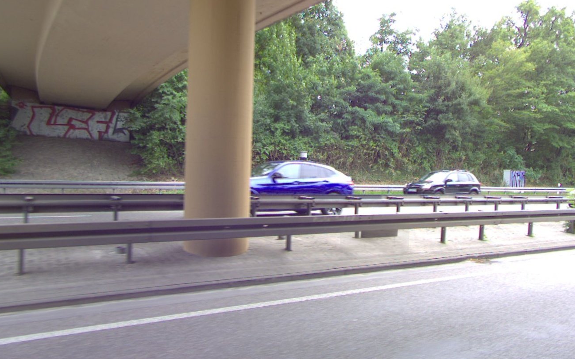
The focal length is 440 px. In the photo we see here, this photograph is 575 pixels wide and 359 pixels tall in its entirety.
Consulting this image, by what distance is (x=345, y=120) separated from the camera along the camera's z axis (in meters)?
30.5

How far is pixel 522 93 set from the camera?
39138 millimetres

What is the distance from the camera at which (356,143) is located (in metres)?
30.3

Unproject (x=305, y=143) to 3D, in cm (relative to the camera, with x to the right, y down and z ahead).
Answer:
(116, -221, 2830)

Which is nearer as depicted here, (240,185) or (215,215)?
(215,215)

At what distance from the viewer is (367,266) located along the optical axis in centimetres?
729

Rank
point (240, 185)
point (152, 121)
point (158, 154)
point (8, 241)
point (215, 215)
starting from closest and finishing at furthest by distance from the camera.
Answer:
1. point (8, 241)
2. point (215, 215)
3. point (240, 185)
4. point (152, 121)
5. point (158, 154)

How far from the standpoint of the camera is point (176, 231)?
245 inches

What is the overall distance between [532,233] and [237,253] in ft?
27.6

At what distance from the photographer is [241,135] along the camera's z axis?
7.10 m

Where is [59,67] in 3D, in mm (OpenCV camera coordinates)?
(-8943, -4218, 16967)

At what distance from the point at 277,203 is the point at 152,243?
3.02 m

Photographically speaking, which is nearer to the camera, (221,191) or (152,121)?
(221,191)

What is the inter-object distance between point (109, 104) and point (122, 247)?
22620mm

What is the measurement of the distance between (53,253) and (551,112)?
4470 cm

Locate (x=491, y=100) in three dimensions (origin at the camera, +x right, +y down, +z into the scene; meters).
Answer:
(20.72, -7.70, 44.52)

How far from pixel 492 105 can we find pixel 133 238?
39.1 meters

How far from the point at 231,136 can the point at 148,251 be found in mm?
2144

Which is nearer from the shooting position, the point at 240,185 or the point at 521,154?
the point at 240,185

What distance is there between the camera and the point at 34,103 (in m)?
24.4

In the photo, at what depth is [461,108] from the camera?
33194 millimetres

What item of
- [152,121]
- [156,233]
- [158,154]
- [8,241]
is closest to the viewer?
[8,241]

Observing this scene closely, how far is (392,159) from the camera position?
33481mm
